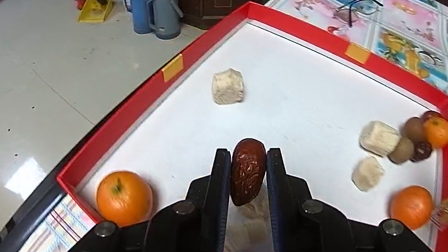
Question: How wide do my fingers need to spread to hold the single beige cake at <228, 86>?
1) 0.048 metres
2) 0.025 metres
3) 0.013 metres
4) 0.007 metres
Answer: 2) 0.025 metres

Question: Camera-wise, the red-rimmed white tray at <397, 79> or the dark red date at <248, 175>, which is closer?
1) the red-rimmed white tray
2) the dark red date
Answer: 2) the dark red date

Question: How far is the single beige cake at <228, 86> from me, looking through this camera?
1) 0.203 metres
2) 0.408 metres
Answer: 1) 0.203 metres

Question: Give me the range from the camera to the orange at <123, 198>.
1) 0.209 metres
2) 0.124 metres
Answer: 2) 0.124 metres

